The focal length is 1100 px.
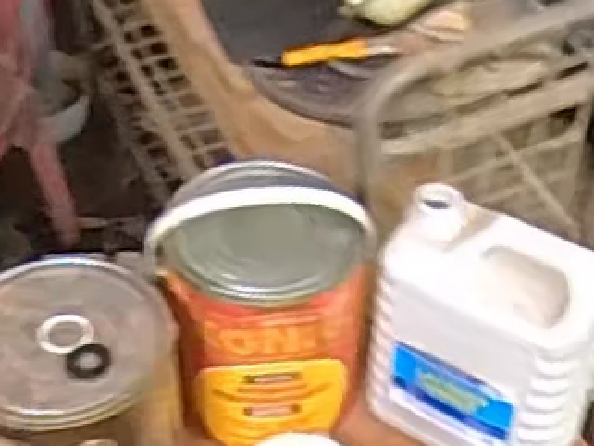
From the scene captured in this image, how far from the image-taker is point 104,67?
262.0 cm

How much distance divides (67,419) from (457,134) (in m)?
0.487

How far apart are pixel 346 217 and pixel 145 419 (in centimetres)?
23.3

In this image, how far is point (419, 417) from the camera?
0.941 metres

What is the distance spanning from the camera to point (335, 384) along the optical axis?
3.045 feet

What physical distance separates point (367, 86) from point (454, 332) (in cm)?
27.7

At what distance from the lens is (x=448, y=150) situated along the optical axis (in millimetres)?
1069

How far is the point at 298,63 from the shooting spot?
113.4cm

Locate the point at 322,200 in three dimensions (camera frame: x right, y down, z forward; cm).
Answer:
(2.1, -1.8, 89.5)

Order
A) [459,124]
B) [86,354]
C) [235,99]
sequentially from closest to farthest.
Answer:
[86,354], [459,124], [235,99]

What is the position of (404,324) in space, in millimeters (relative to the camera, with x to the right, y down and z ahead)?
(87, 83, 891)

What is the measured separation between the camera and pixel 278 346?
2.850 feet

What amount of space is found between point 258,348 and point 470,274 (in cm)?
17.7

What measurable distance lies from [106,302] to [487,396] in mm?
311

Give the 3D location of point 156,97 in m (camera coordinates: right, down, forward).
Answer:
(-0.277, -0.247, 2.176)

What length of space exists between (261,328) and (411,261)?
0.130 meters

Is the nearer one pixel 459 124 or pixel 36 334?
pixel 36 334

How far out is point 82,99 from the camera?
2649 millimetres

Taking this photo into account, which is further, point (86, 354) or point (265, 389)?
point (265, 389)

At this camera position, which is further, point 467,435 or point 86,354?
point 467,435

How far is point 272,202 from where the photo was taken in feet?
2.935

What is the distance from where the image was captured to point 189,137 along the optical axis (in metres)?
1.990

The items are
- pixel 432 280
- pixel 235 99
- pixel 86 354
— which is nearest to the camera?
pixel 86 354
